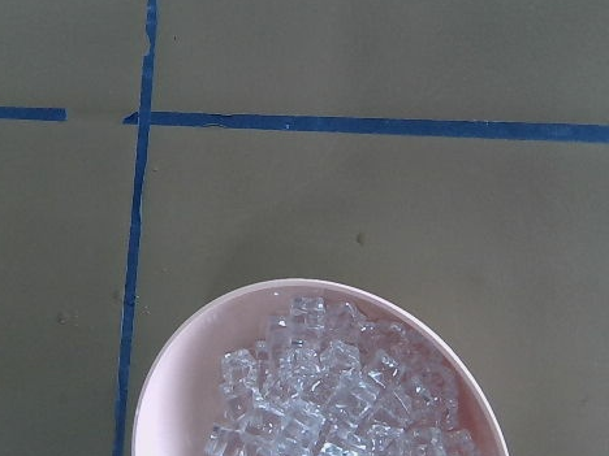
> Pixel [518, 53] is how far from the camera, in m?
I'd estimate 0.357 meters.
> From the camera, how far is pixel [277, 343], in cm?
Roughly 36.3 centimeters.
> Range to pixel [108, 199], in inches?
The depth is 18.0 inches.
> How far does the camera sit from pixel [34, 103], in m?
Close to 0.480 meters.
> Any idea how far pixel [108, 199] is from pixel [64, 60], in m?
About 0.117 meters apart.
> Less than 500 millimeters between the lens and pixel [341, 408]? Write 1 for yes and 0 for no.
1
